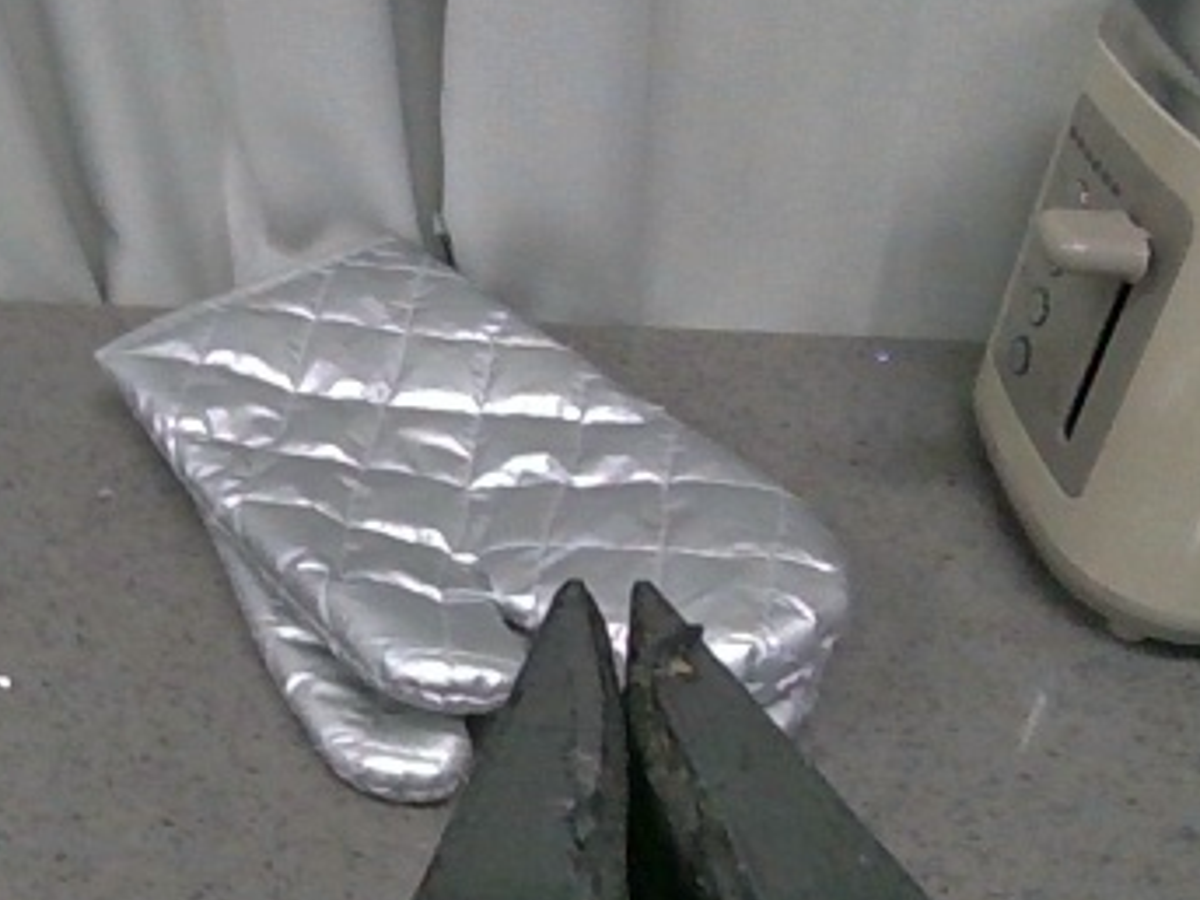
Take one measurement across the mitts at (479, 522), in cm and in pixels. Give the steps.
Actual span ≈ 16.7 cm
Edge pixels: (260, 642), (671, 417)
Span in pixels = √((671 - 260)² + (642 - 417)²) = 469 px
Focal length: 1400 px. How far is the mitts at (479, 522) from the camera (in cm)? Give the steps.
Distance = focal length · actual span / span in pixels = 1400 · 16.7 / 469 = 49.9 cm
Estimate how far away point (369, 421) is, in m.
0.518
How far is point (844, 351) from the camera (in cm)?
62.5
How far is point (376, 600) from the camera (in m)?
0.420
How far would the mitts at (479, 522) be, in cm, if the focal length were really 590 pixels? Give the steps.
Distance = focal length · actual span / span in pixels = 590 · 16.7 / 469 = 21.0 cm
